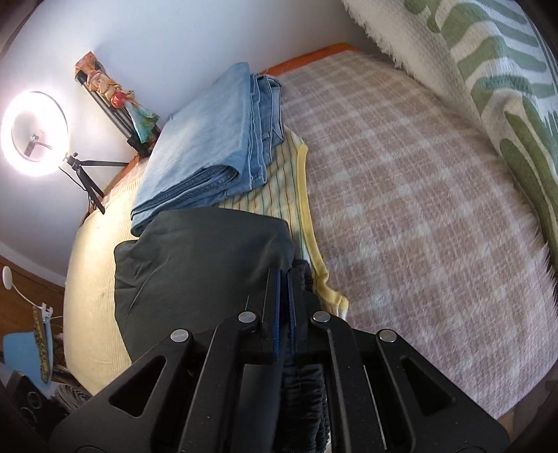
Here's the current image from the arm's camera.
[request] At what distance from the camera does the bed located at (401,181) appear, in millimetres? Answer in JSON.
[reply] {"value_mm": 168}
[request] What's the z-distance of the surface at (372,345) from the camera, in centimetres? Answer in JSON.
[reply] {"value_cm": 6.0}
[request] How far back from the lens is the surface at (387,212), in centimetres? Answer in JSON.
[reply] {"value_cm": 16.2}
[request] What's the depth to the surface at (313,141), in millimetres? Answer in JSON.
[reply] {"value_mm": 230}
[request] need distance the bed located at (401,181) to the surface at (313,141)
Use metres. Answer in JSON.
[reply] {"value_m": 0.108}
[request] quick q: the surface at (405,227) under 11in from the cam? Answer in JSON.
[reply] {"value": true}
